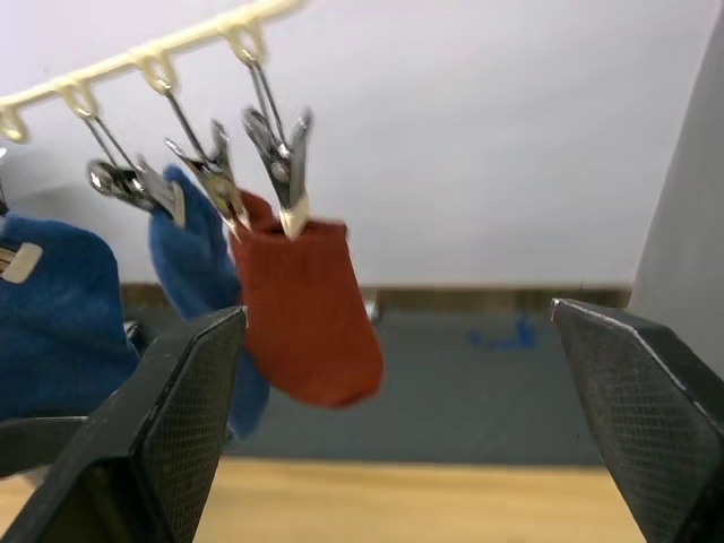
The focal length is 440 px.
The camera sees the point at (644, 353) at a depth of 0.073 m.
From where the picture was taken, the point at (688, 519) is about 0.064 m away.
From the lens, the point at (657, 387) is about 0.068 m away.
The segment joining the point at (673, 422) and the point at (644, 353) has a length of 0.012 m.
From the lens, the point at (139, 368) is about 0.071 m away.
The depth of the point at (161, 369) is 0.069 m.
